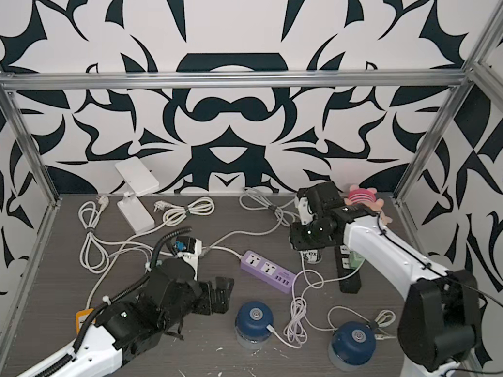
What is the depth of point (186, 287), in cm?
57.3
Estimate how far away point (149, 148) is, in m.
1.11
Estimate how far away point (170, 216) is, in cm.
113.6
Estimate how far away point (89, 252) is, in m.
1.06
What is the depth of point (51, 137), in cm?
108.2
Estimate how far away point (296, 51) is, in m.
0.91
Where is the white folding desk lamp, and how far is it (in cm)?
(139, 182), 91.3 cm
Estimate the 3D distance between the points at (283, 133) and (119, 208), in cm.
55.5
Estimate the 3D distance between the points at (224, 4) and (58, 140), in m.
0.60
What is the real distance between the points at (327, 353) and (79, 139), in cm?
90.6
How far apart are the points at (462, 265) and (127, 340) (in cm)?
90.0
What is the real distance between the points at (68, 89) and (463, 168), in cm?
106.9
